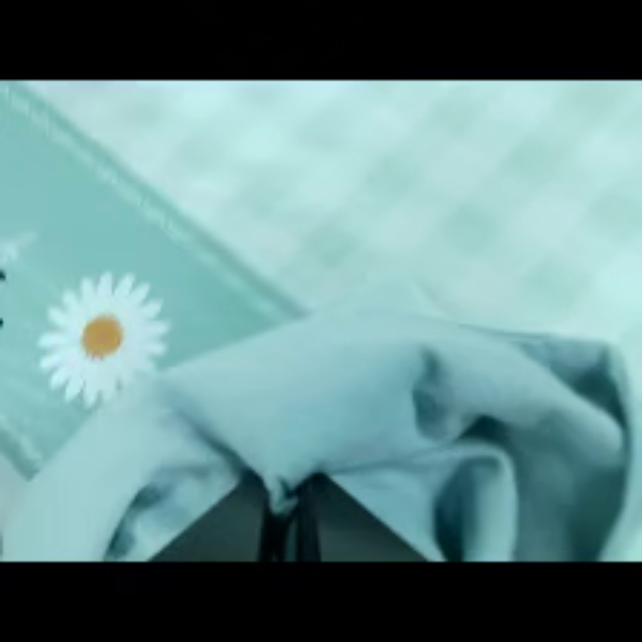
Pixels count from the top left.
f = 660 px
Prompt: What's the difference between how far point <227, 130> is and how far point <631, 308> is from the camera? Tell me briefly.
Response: 127 mm behind.

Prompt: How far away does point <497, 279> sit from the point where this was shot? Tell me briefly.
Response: Roughly 499 mm from the viewpoint.

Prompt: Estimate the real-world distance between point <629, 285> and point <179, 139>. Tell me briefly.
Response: Best guess: 397 mm.

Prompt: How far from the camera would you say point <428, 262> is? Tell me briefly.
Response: Close to 516 mm.

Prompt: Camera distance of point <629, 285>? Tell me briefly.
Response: That's 472 mm.

